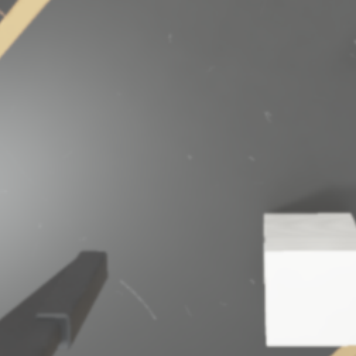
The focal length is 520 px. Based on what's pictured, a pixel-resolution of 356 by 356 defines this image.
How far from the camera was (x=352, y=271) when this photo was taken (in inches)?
8.26

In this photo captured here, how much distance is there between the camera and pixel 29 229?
0.889 ft

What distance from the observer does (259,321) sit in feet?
0.880

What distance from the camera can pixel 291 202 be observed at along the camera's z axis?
24.8 centimetres

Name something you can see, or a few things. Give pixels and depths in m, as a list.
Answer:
- cube (315, 280): 0.213 m

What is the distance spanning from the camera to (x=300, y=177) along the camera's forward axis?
24.3cm
